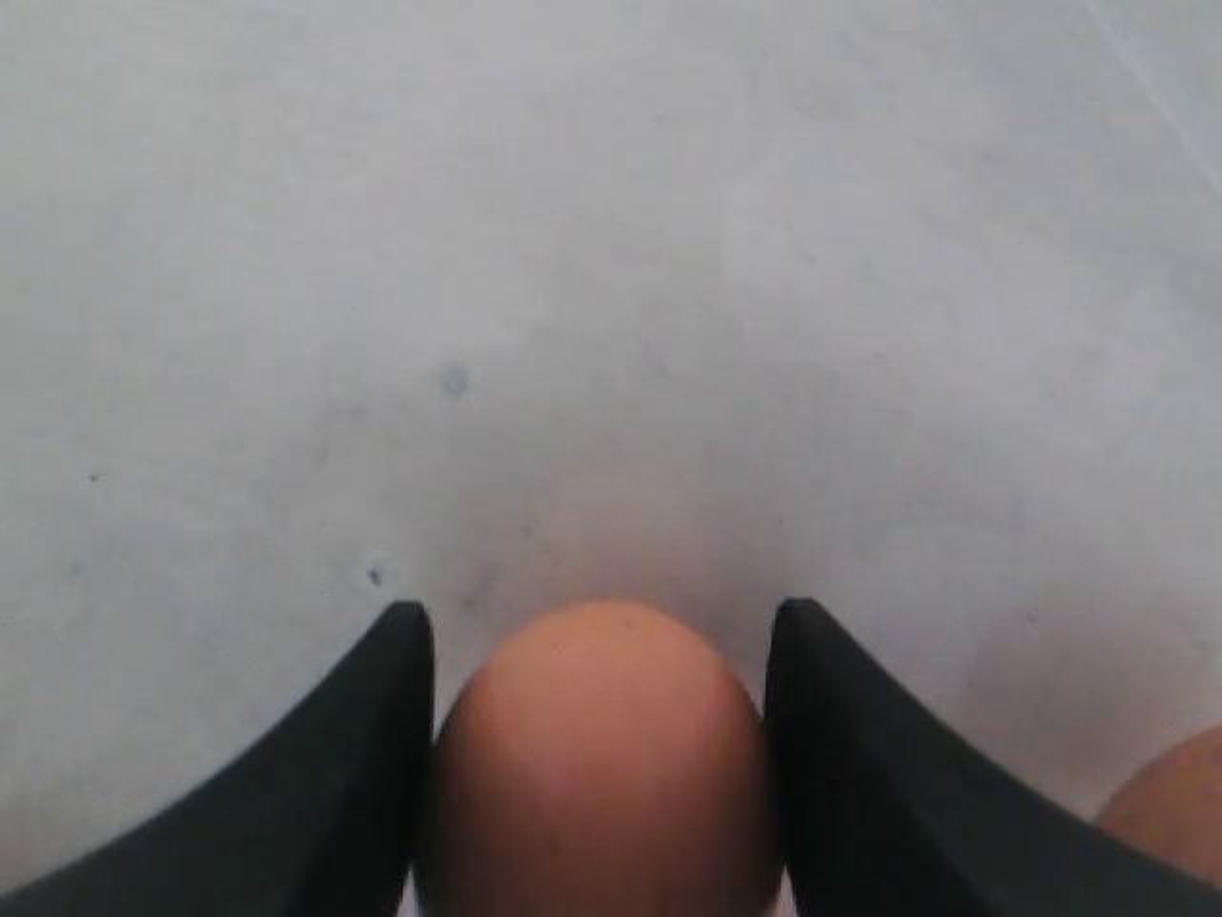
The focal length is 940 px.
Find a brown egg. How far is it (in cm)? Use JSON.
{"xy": [604, 788], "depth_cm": 9.1}
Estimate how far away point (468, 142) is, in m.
0.120
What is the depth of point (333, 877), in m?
0.081
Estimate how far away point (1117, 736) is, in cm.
13.5
